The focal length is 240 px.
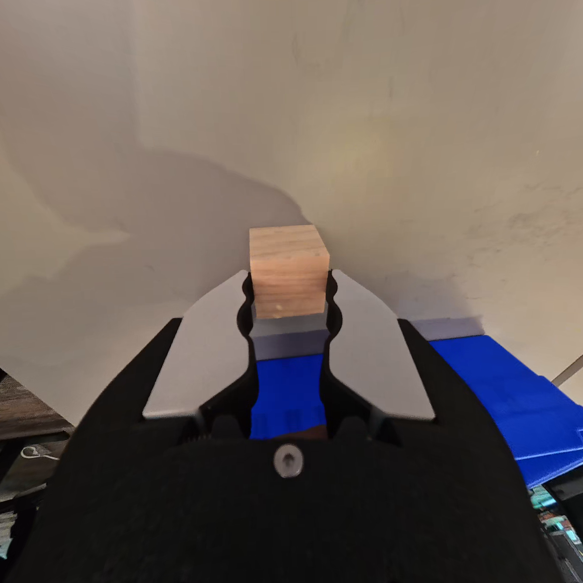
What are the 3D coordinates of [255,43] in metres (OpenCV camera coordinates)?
(-0.014, -0.098, 0.097)

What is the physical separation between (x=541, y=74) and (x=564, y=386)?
433mm

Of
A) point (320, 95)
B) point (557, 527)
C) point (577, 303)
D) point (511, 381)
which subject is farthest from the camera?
point (557, 527)

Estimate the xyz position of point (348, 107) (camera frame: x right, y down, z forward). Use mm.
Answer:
(27, -86, 114)

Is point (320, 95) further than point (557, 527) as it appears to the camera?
No

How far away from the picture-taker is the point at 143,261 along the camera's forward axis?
14.8cm

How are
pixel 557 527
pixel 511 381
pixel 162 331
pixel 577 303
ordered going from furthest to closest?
pixel 557 527, pixel 577 303, pixel 511 381, pixel 162 331

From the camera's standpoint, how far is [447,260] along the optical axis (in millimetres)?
179

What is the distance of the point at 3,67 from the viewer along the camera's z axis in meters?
0.092

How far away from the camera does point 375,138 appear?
124 millimetres

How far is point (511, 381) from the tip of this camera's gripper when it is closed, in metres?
0.199

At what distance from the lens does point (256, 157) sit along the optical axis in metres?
0.122

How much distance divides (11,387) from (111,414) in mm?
1894

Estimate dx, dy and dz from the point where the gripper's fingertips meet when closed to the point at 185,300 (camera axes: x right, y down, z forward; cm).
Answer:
(-7.3, 1.6, 2.6)

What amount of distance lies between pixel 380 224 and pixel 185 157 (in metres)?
0.115

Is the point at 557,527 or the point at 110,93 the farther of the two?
the point at 557,527

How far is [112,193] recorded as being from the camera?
0.123 metres

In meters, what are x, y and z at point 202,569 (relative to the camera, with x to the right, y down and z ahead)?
(-0.013, 0.042, 0.037)

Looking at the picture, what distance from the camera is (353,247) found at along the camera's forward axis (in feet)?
0.530

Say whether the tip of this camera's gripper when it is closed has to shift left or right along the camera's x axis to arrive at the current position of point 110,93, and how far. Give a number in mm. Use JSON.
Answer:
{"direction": "left", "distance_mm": 73}

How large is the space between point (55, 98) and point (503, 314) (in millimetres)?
336

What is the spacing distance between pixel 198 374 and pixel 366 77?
0.138 m

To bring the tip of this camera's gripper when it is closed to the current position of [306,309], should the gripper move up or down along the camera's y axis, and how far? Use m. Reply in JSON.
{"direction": "down", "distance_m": 0.020}

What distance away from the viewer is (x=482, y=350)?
0.223 m

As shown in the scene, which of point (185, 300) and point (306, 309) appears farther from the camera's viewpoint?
point (185, 300)

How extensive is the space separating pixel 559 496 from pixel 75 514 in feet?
10.566

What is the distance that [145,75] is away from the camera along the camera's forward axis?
98 millimetres
